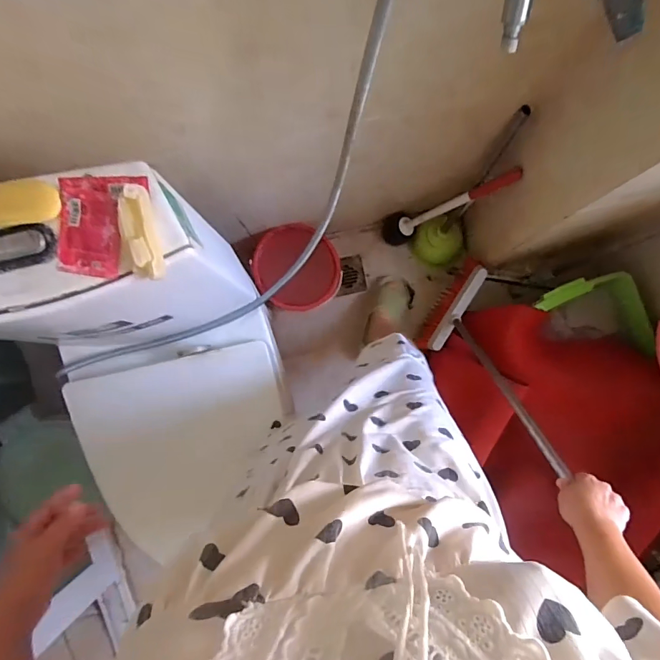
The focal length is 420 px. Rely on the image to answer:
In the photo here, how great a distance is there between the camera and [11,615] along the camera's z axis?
1.305 ft

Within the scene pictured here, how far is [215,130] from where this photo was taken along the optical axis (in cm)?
69.1

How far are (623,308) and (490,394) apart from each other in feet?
1.569

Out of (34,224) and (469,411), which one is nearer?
(34,224)

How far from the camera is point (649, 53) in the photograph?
530mm

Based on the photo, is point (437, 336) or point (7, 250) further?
point (437, 336)

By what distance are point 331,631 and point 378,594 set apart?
3.2 cm

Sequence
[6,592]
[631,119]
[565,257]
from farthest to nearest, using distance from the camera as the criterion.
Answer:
[565,257], [631,119], [6,592]

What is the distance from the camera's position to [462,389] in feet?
3.712

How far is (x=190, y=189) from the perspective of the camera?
3.015 feet

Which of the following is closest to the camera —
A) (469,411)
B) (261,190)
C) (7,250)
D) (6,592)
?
(6,592)

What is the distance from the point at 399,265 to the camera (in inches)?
53.26

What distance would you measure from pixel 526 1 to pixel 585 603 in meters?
0.492

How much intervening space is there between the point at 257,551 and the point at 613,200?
1.006 metres

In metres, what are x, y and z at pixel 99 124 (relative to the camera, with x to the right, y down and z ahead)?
(-0.293, -0.260, 0.674)

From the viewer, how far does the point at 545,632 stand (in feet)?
0.544

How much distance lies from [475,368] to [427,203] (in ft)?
1.522

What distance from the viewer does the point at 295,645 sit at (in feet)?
0.584

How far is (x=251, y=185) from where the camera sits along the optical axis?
97.5 cm

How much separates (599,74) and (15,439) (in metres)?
1.287

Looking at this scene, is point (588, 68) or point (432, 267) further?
point (432, 267)

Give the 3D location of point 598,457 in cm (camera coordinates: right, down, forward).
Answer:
(72.6, 34.1, 99.8)

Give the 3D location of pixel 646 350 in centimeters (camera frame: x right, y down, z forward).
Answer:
(89.3, 5.6, 106.3)
